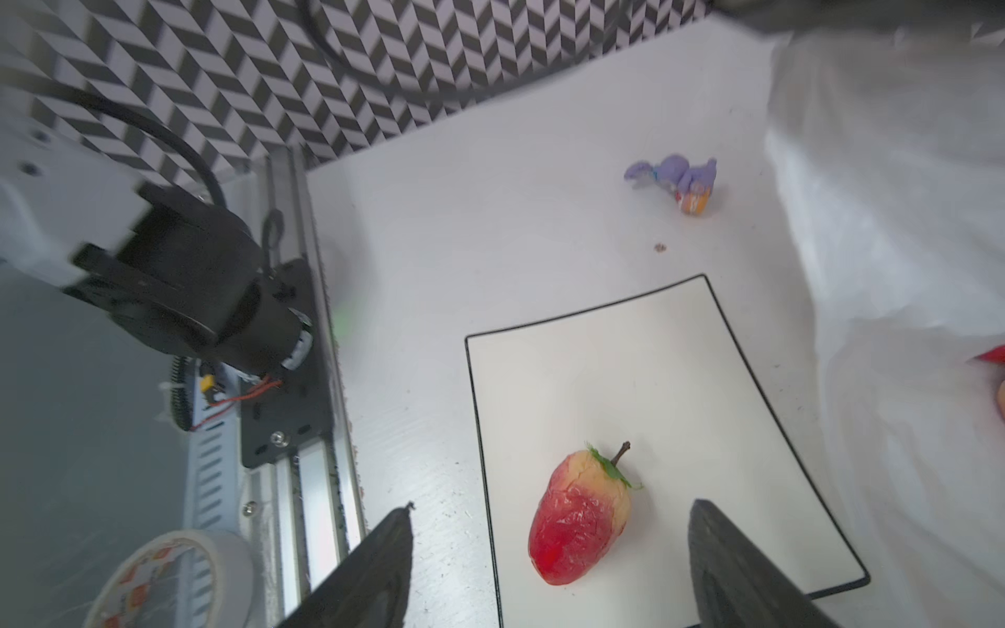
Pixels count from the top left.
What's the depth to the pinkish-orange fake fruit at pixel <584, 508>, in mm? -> 206 millimeters, roughly.
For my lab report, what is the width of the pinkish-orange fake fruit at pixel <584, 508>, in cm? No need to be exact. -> 5 centimeters
